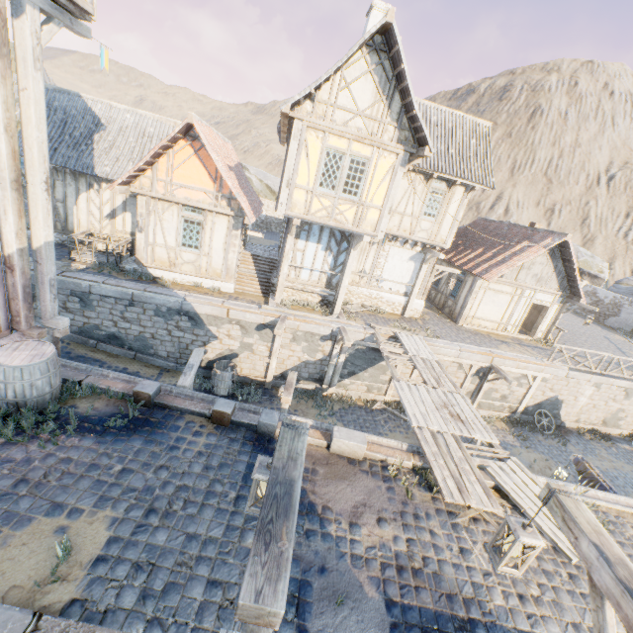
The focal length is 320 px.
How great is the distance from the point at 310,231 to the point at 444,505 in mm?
10929

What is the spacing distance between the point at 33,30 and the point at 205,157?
22.5 feet

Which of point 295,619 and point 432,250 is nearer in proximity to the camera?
point 295,619

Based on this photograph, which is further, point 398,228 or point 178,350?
point 398,228

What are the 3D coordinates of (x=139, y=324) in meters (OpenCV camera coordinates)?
(-6.94, 0.33, 12.44)

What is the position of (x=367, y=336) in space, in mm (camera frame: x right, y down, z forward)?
(2186, 870, 13586)

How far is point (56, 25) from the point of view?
5648 millimetres

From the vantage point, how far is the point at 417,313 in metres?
17.5

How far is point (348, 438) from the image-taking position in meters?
6.82

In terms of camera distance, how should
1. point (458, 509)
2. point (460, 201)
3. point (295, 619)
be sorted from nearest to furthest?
point (295, 619) → point (458, 509) → point (460, 201)

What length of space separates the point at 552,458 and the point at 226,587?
15.7 metres

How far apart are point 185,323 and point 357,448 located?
881 cm

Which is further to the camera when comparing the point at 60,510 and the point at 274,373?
the point at 274,373

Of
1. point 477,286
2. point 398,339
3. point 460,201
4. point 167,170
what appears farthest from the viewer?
point 477,286

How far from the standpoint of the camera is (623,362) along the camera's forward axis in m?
19.4

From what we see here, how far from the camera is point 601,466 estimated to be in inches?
574

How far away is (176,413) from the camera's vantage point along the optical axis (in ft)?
22.4

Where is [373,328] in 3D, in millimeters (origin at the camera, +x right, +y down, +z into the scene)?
(2500, 544, 13914)

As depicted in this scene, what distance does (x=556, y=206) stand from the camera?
5488 centimetres

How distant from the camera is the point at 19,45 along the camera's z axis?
17.2 feet

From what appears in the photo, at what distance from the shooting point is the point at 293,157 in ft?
35.1

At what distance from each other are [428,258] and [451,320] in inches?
192

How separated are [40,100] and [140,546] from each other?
7584mm
